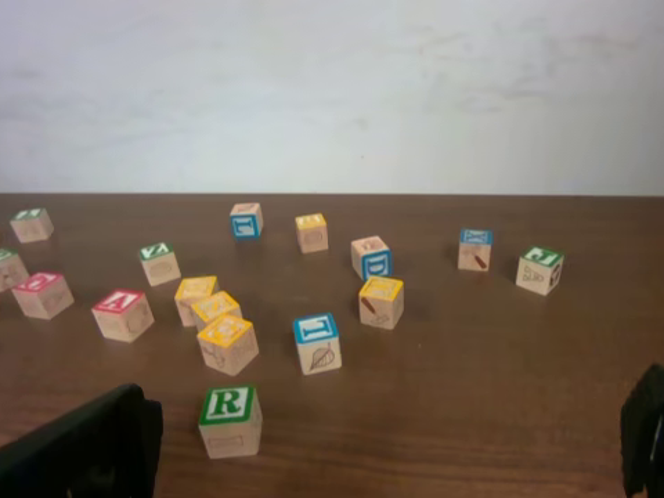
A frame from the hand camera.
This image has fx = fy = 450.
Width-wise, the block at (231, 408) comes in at 38 mm.
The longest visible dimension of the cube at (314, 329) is 42 mm.
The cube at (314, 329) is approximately 29 mm in width.
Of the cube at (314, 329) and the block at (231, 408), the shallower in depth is the block.
